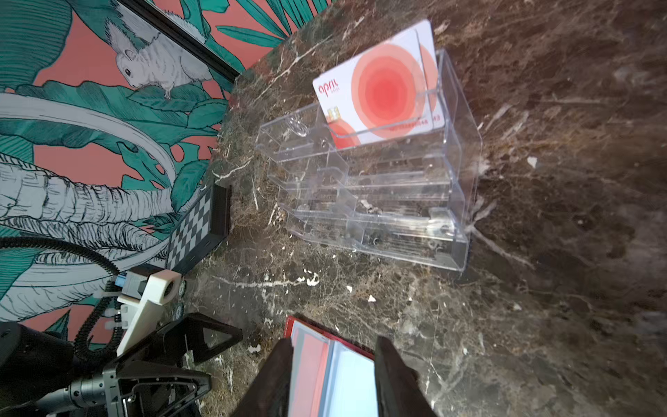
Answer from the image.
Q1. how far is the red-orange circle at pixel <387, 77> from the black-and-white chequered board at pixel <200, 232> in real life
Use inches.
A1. Approximately 18.5 inches.

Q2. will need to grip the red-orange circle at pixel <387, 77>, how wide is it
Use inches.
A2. Approximately 2.0 inches.

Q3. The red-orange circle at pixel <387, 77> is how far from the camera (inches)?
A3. Approximately 5.9 inches.

